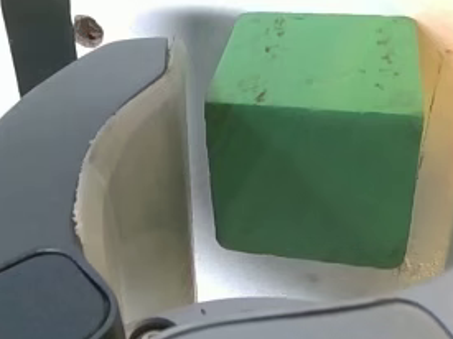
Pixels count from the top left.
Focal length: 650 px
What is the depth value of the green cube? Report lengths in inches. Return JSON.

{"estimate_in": 4.7}

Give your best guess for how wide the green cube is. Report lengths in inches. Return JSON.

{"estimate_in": 1.5}

